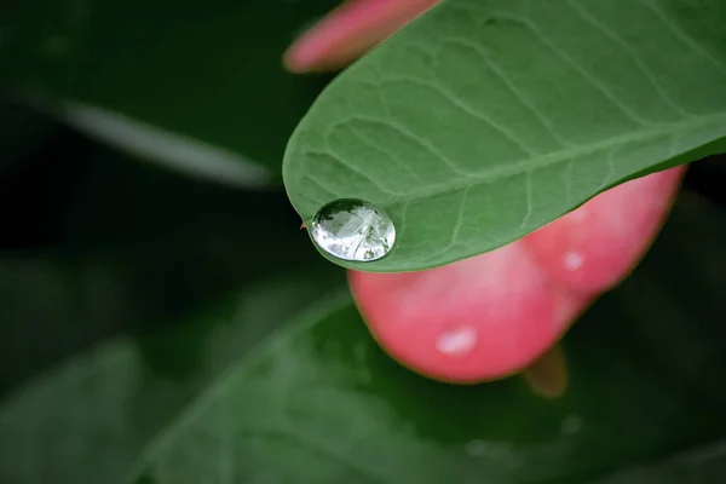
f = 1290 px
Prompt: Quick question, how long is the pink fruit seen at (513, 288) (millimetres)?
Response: 26 mm.

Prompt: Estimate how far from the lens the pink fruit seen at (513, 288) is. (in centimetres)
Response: 9.9 cm.

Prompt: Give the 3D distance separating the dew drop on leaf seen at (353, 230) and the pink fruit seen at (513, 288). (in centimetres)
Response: 2.0 cm.

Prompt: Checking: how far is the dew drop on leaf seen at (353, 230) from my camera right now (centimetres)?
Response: 8.5 cm.

